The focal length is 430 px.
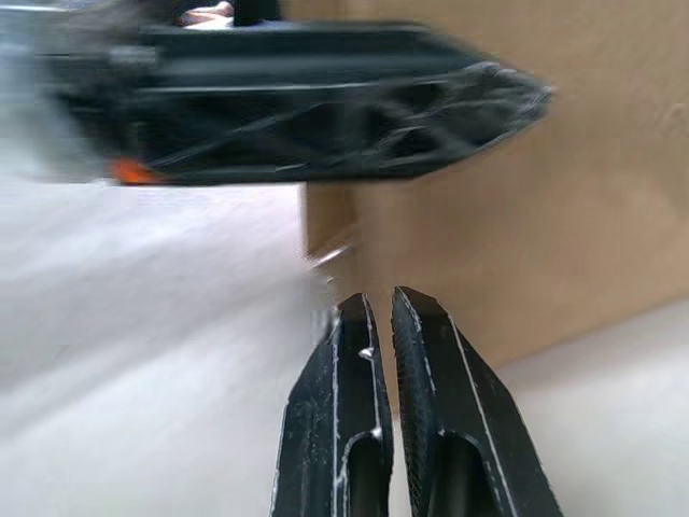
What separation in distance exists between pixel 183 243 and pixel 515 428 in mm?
172

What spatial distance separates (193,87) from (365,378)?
5.7cm

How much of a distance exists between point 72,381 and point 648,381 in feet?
0.603

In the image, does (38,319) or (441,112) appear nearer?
(441,112)

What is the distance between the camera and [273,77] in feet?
0.242

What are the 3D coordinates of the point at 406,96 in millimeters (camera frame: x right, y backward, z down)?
(12, -75, -29)

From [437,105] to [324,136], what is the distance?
0.071ft

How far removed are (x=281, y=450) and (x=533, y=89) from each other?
0.082m

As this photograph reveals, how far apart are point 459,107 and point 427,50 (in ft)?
0.039

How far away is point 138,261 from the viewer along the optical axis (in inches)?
7.60

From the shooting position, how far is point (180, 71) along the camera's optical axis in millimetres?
71

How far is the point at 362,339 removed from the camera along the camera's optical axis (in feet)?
0.239

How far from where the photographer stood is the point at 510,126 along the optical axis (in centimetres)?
8.8

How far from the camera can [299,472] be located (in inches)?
2.25

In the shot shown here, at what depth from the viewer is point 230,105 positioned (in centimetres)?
7.4

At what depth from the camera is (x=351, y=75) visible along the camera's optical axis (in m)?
0.073

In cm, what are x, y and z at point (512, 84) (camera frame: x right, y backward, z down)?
(3.4, -8.2, -3.4)

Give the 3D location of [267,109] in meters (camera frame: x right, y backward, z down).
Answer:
(-0.013, -0.076, -0.026)

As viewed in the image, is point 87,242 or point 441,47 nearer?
point 441,47

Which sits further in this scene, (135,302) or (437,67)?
(135,302)

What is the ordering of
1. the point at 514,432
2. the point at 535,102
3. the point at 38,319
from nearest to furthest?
1. the point at 514,432
2. the point at 535,102
3. the point at 38,319

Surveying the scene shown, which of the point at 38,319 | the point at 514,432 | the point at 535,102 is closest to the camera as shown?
the point at 514,432

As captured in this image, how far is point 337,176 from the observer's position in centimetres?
8.1
